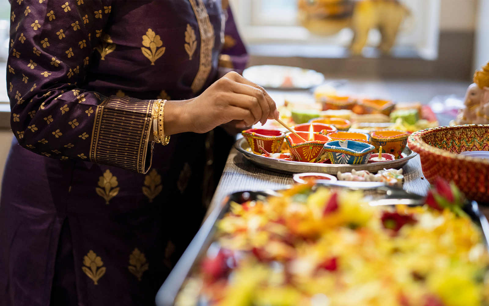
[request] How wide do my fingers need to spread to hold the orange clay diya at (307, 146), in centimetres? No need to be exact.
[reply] 7 cm.
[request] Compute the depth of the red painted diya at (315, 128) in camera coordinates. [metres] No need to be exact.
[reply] 1.12 m.
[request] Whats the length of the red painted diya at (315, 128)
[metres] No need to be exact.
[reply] 0.08 m.
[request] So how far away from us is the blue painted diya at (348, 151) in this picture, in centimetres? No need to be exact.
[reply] 94 cm.
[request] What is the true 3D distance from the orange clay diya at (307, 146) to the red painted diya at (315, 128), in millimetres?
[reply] 143 mm.
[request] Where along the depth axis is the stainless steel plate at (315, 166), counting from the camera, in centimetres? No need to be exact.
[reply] 95 cm.
